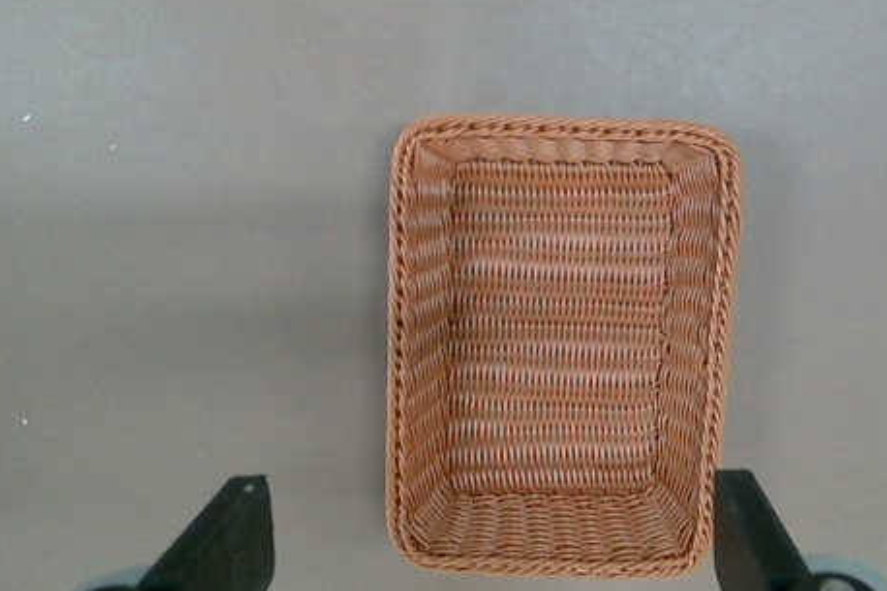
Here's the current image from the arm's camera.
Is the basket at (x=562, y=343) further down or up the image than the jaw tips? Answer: Up
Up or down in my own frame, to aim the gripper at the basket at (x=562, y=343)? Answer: Down
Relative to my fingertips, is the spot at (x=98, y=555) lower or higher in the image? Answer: Lower
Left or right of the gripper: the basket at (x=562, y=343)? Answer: Right
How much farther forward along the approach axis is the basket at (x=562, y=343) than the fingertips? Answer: 16.5 inches
